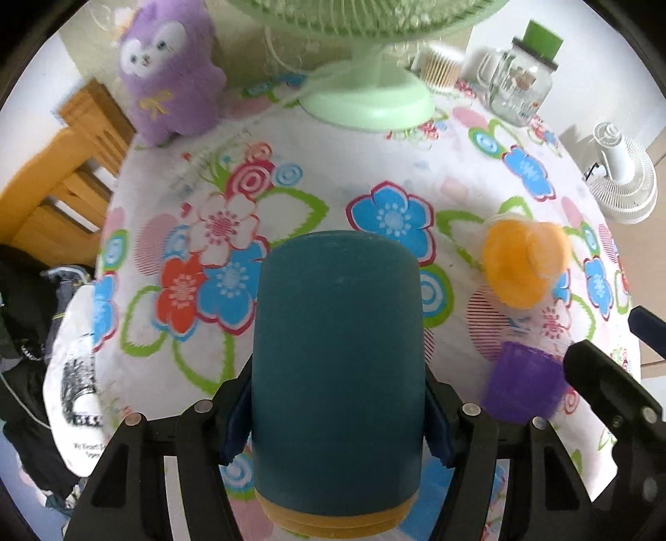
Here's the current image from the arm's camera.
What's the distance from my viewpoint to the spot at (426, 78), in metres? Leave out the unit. 0.261
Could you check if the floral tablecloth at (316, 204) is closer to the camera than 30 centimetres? Yes.
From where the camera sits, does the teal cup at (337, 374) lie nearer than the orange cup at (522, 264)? Yes.
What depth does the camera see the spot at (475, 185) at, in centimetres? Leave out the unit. 22.0
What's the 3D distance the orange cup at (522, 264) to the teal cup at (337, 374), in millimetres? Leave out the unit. 169
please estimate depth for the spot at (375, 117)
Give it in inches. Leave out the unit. 9.1
